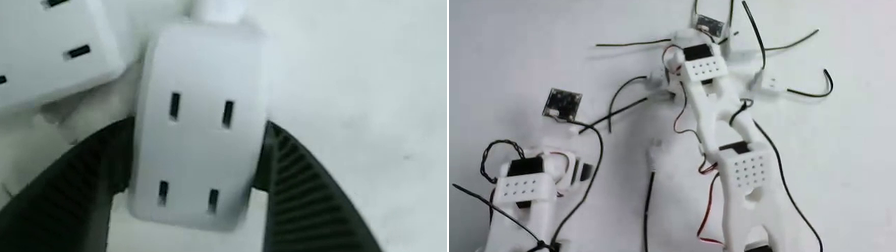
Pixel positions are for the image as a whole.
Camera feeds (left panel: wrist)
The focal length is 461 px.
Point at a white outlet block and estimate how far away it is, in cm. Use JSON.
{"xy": [201, 91], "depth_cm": 11.2}
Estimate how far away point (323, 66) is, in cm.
12.0
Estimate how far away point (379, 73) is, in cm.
11.8
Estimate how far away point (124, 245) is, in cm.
14.8
